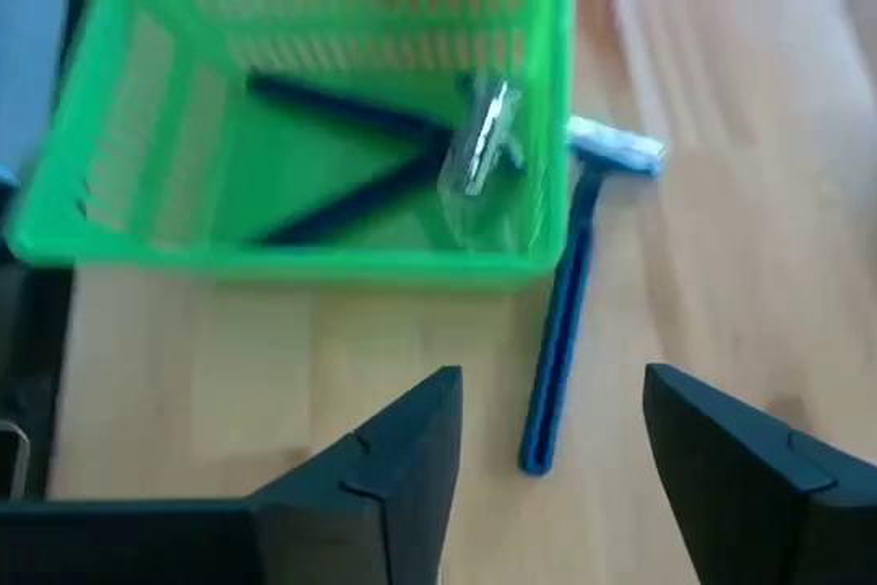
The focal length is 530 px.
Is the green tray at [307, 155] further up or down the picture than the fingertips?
The green tray at [307, 155] is further up in the picture.
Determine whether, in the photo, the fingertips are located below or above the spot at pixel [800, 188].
The fingertips appear below the spot at pixel [800, 188] in the photo.
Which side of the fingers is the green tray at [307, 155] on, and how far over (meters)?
It comes to 0.093 m left.
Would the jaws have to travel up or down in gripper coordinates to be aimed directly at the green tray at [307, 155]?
Move the gripper up.
